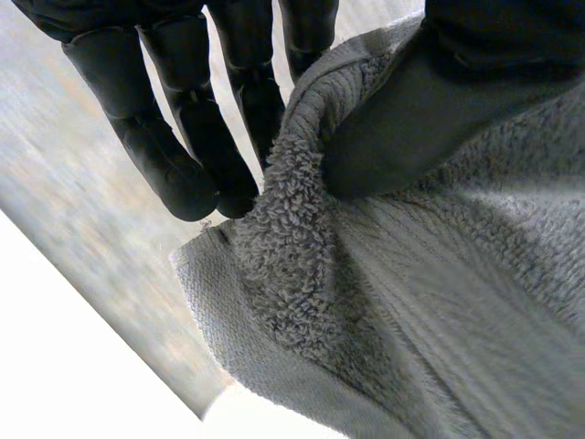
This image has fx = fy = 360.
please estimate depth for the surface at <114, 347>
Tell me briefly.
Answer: It's 621 mm away.
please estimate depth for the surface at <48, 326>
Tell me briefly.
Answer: It's 586 mm away.
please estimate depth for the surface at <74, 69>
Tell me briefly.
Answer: It's 591 mm away.
